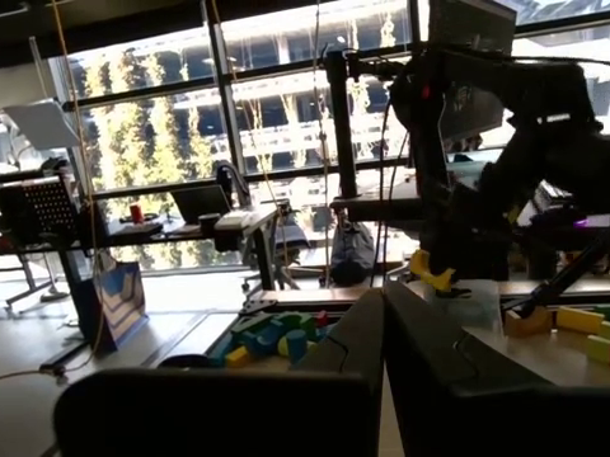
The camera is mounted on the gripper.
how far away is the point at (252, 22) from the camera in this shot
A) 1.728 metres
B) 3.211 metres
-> B) 3.211 metres
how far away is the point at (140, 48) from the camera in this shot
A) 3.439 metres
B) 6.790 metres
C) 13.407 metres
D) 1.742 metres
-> A) 3.439 metres
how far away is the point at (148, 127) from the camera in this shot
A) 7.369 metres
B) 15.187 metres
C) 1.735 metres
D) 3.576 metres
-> D) 3.576 metres
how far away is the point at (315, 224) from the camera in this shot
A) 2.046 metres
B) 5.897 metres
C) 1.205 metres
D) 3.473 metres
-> D) 3.473 metres
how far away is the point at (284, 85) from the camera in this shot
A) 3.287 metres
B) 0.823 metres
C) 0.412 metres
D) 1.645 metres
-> A) 3.287 metres
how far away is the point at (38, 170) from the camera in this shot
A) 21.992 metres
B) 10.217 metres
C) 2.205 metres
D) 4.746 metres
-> C) 2.205 metres
